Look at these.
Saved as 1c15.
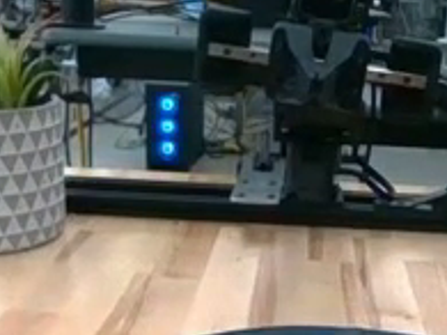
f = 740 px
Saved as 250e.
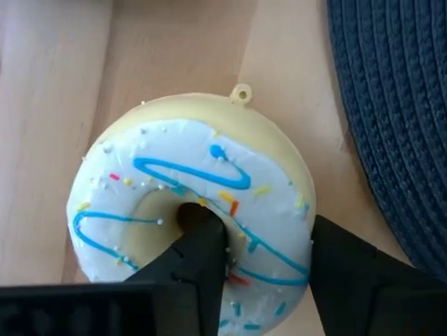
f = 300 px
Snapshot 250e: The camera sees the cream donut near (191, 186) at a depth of 8 cm.
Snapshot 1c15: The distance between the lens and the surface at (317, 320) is 56 cm.
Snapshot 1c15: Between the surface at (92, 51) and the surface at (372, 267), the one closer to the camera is the surface at (372, 267).
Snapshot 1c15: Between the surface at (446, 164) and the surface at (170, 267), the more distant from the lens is the surface at (446, 164).
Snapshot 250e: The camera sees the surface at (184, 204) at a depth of 10 cm.
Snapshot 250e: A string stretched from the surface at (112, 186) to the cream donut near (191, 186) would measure 2 cm.
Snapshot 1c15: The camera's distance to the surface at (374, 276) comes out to 65 cm.
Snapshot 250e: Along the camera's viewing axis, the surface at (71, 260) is 13 cm out.
